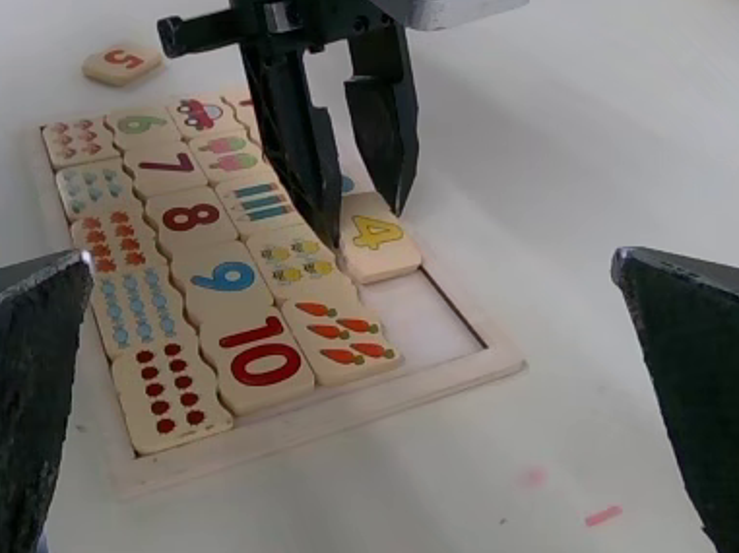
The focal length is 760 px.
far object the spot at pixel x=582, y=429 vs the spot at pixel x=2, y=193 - the spot at pixel x=2, y=193
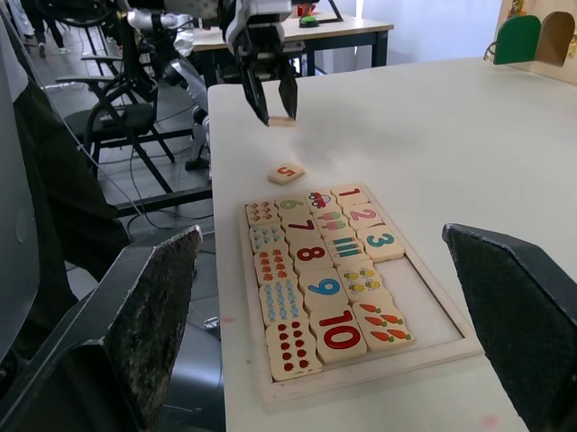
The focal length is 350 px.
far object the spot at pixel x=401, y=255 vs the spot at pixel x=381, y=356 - the spot at pixel x=401, y=255
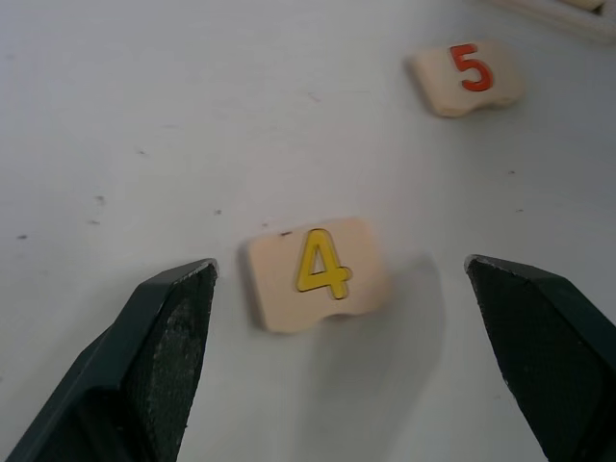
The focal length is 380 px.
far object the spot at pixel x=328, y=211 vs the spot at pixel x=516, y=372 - the spot at pixel x=328, y=211
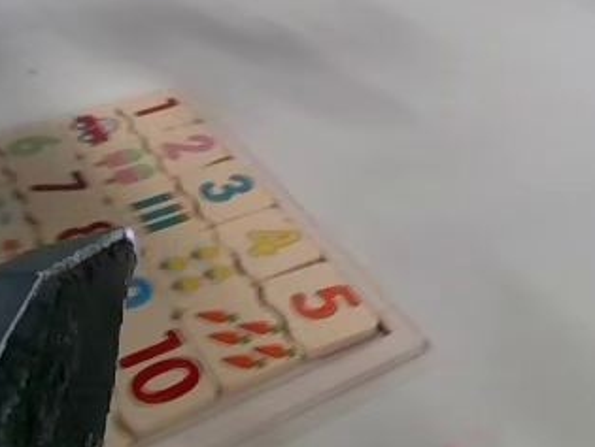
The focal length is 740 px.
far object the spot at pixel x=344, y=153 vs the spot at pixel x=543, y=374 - the spot at pixel x=344, y=153
